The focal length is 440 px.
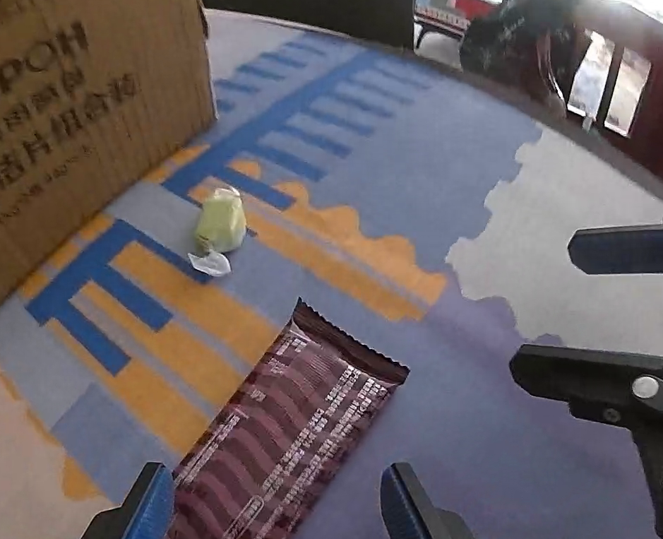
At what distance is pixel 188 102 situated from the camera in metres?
0.199

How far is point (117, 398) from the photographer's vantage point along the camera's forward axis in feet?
0.440

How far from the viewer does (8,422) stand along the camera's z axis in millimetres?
124

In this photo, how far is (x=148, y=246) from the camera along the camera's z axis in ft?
0.577

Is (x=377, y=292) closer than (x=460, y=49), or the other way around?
(x=377, y=292)

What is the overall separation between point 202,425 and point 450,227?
5.16 inches

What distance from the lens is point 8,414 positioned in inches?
4.97

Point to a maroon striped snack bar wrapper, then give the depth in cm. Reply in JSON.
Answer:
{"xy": [289, 453], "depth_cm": 11.9}

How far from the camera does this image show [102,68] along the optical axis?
146mm

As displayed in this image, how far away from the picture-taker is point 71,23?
0.400ft

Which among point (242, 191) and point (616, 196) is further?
point (616, 196)

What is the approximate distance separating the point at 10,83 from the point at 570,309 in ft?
0.769

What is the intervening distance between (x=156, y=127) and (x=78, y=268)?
7.7cm

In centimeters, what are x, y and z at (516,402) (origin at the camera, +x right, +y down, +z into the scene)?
(6.8, 4.4, 14.1)

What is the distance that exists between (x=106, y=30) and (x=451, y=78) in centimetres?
22.0

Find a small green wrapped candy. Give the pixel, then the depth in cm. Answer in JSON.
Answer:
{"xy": [220, 224], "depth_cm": 17.0}

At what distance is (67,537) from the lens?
10.2 cm

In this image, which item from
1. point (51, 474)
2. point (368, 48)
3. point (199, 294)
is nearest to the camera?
point (51, 474)

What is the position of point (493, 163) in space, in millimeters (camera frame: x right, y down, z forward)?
(87, -60, 220)
